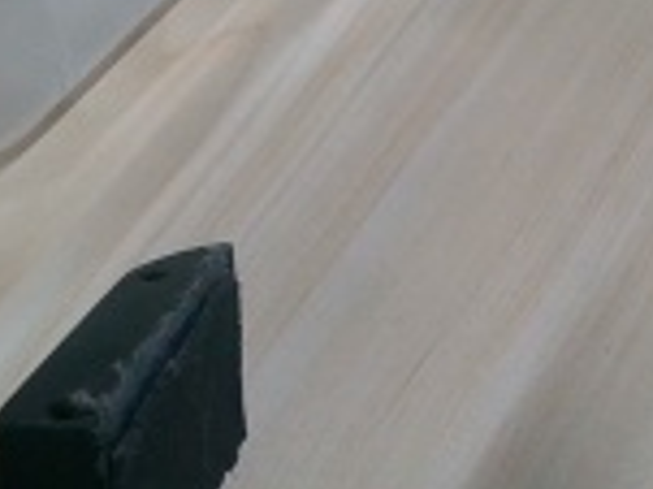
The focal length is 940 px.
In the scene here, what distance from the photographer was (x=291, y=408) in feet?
0.544

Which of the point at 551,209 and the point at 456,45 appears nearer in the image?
the point at 551,209

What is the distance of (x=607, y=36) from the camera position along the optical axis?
214 millimetres

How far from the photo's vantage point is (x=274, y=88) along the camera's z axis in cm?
20.7

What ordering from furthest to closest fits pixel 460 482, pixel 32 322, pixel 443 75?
1. pixel 443 75
2. pixel 32 322
3. pixel 460 482

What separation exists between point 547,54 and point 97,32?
3.82 inches

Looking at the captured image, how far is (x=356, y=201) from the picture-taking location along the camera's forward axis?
19.0 centimetres

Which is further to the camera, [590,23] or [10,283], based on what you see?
[590,23]

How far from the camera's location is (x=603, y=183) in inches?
7.50

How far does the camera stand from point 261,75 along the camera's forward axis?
0.688 feet

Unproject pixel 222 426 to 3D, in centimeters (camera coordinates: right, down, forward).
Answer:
(-1.0, 1.9, 9.9)

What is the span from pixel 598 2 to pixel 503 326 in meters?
0.094

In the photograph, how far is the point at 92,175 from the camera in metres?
0.196

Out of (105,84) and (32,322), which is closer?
(32,322)

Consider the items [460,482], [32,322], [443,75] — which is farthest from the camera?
[443,75]

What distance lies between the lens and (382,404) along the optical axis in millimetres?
165

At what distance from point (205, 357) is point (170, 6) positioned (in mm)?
147

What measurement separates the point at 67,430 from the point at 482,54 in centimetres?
16.1

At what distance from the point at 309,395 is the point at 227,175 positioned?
5.2 centimetres

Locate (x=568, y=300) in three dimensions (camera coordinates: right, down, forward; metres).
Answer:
(0.046, 0.011, 0.176)

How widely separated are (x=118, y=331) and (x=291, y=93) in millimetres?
130

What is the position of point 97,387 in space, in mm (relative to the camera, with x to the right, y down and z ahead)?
(-17, 11, 75)

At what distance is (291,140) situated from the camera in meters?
0.199
